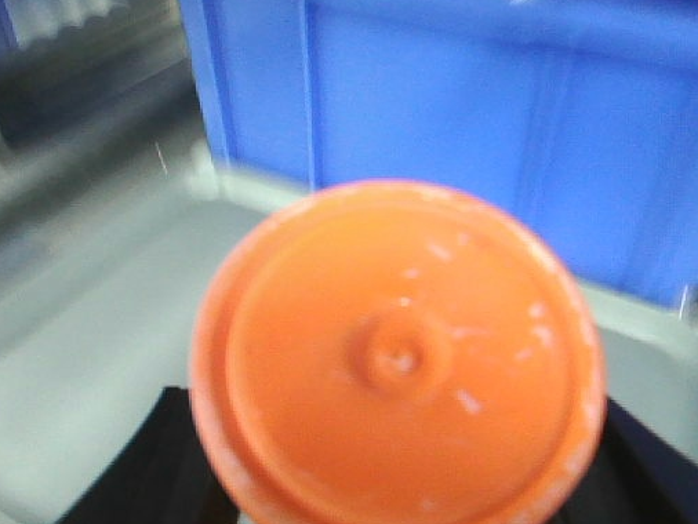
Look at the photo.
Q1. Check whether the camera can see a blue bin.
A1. yes

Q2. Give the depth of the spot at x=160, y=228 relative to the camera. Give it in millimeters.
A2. 448 mm

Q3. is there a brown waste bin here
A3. no

